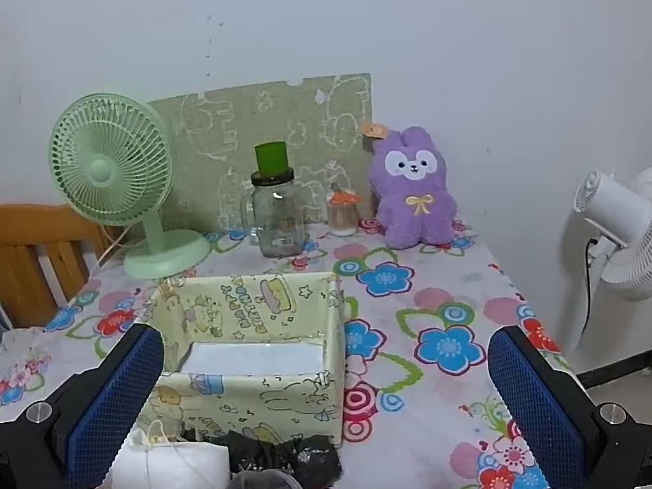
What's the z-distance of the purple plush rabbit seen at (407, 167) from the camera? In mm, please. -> It's about 657 millimeters away.
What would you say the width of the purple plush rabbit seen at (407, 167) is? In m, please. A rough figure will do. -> Maybe 0.12 meters.
